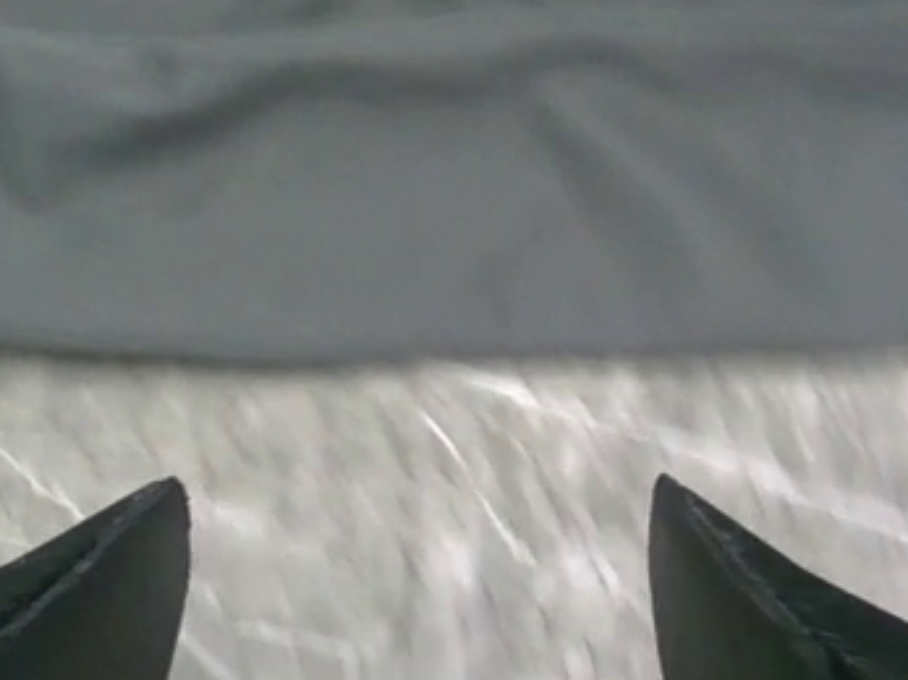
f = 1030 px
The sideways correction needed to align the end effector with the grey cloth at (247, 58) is 45mm to the left.
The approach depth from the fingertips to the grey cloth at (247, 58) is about 140mm.
